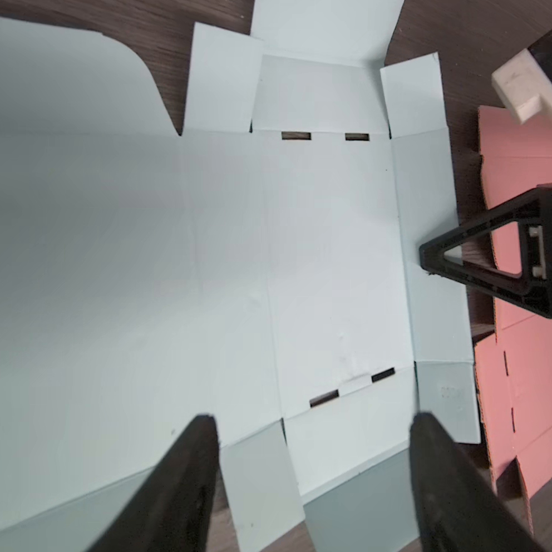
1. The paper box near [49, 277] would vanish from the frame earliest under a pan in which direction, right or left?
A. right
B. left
A
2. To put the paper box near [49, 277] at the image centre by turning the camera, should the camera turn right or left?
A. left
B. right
A
